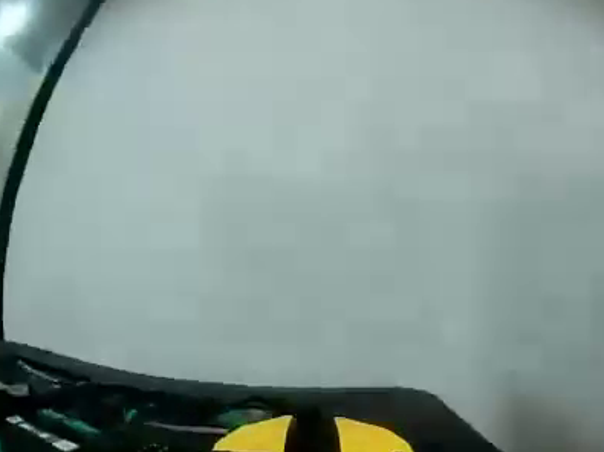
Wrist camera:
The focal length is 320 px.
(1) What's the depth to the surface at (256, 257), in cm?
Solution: Around 61.5 centimetres.
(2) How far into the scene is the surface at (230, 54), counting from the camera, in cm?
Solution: Around 76.4 centimetres.
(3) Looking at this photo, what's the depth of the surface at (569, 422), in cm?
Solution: Around 42.7 centimetres.
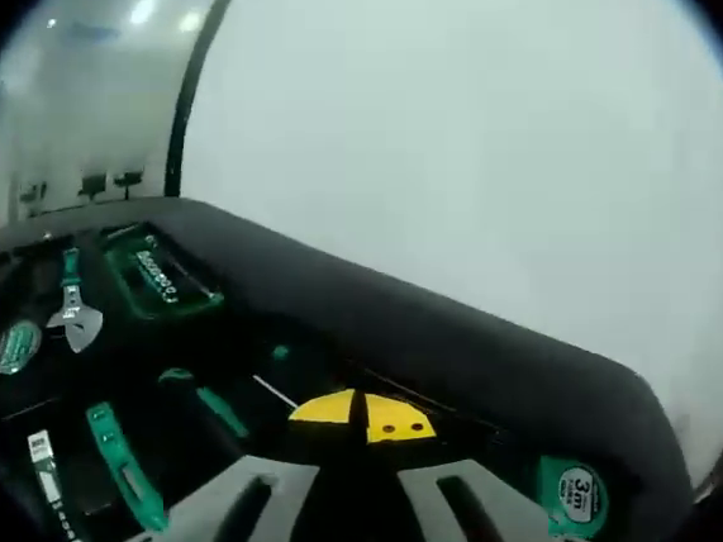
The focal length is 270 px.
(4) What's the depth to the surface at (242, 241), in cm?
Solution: Around 37.4 centimetres.
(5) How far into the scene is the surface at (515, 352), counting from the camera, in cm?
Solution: Around 22.3 centimetres.
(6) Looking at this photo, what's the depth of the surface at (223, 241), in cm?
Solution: Around 34.5 centimetres.
